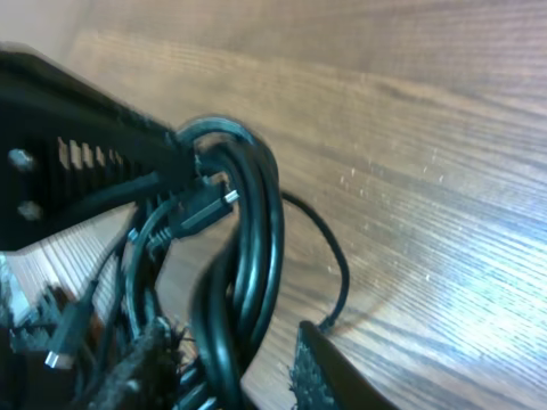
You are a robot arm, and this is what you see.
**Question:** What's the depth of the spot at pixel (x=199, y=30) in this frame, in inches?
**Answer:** 19.0 inches.

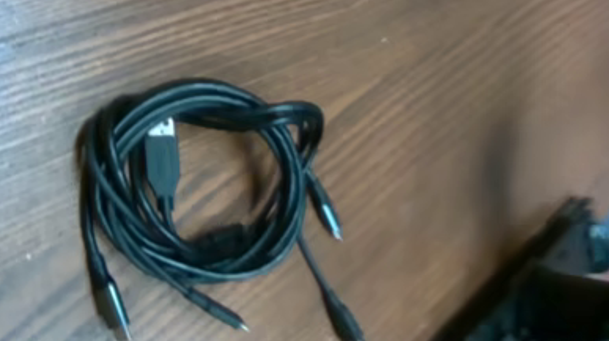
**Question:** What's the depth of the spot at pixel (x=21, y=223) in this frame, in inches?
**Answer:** 8.4 inches.

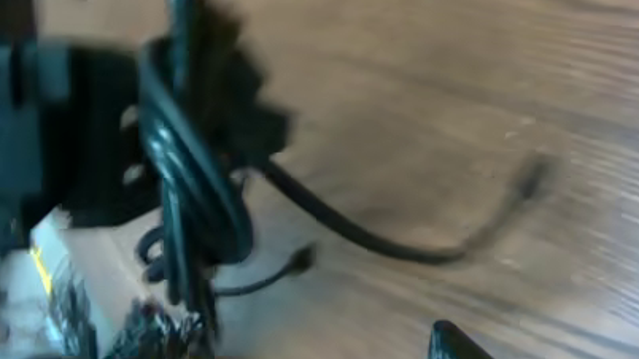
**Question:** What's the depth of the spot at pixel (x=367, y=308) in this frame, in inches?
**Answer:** 13.5 inches.

